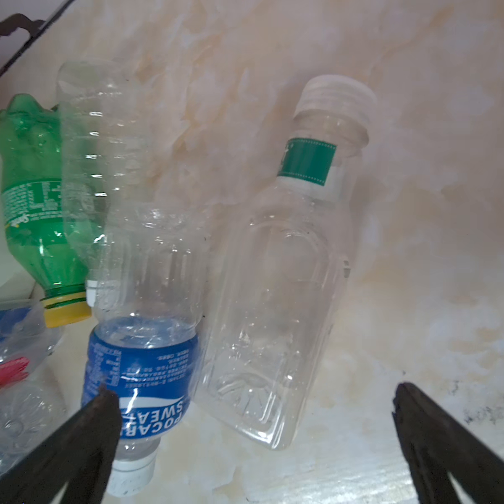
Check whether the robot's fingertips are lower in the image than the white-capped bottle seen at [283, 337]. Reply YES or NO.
YES
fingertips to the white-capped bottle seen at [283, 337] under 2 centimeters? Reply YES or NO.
NO
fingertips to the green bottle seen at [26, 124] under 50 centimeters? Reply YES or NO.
YES
